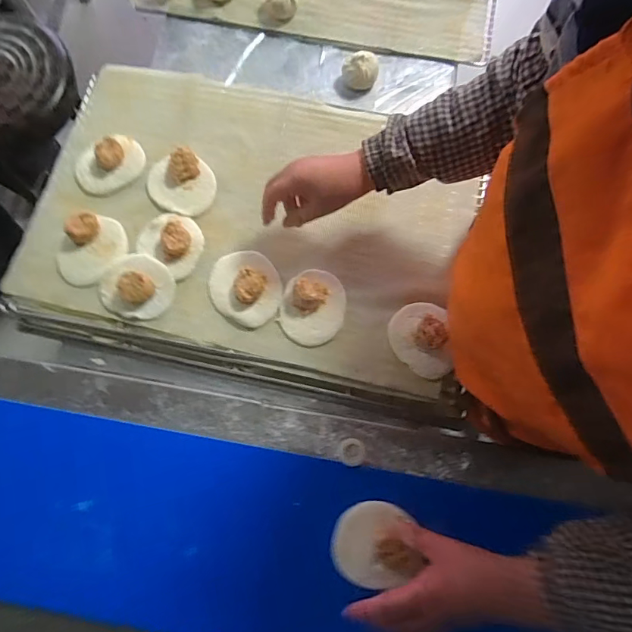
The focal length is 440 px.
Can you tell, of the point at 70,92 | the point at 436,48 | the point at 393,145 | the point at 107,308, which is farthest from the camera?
the point at 70,92

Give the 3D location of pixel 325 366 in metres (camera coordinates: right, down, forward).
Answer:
(0.011, 0.063, 0.555)

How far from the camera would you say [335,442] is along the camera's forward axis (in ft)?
1.72

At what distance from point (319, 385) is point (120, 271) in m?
0.30

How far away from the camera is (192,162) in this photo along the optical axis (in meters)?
0.60

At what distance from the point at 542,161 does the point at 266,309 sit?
1.210 feet

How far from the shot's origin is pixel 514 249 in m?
0.29

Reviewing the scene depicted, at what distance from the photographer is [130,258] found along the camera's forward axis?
57.1 centimetres

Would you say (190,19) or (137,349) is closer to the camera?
(137,349)

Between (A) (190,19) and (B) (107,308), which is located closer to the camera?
(B) (107,308)

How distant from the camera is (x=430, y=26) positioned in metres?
0.73

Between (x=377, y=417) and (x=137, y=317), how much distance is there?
1.091 feet

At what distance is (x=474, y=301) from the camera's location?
0.35 meters

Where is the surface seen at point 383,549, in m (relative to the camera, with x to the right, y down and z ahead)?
(0.070, 0.243, 0.466)

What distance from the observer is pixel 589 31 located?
0.24 meters

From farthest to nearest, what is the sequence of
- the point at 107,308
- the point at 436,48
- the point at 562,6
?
1. the point at 436,48
2. the point at 107,308
3. the point at 562,6

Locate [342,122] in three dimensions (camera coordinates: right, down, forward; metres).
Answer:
(0.039, -0.289, 0.656)

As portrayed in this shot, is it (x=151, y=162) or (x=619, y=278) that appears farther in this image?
(x=151, y=162)

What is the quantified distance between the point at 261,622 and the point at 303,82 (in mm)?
746

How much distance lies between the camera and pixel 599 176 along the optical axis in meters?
0.23

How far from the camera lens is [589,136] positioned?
0.766ft

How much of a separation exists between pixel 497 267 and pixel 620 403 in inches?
4.37

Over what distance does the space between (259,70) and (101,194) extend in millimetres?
324
